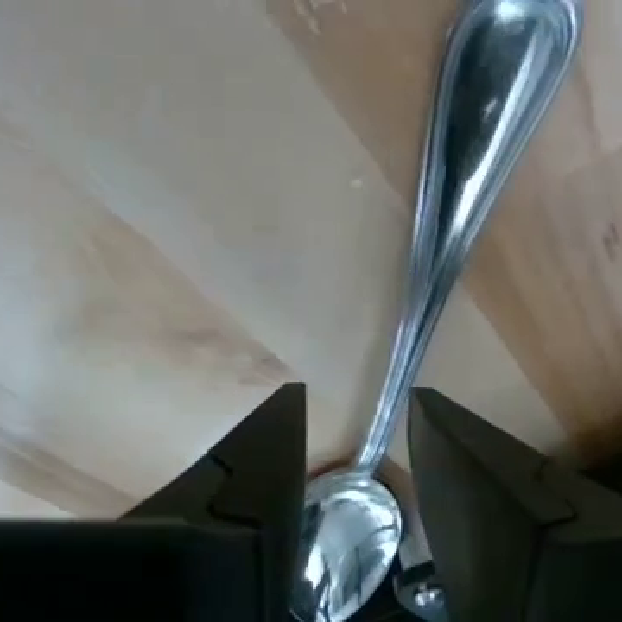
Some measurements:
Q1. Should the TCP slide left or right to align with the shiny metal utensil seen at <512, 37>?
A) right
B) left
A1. A

